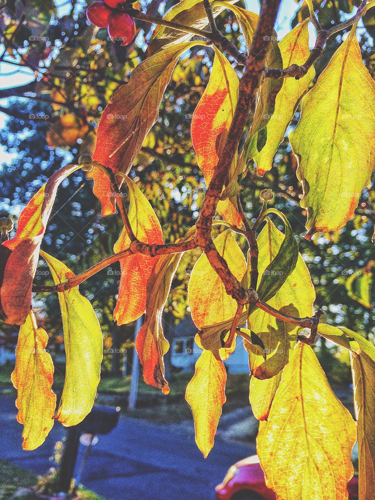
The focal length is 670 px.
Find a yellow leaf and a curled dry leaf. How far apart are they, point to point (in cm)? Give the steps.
Yellow leaf: pixel (76, 349), depth: about 30.5 cm
Curled dry leaf: pixel (216, 127), depth: about 29.4 cm
Difference across the image: about 11.7 cm
Depth difference = 30.5 - 29.4 = 1.1 cm
Distance = sqrt(difference across the image^2 + depth difference^2) = sqrt(11.7^2 + 1.1^2) = 11.8 cm
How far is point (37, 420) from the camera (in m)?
0.31
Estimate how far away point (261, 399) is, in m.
0.32
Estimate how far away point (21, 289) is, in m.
0.23
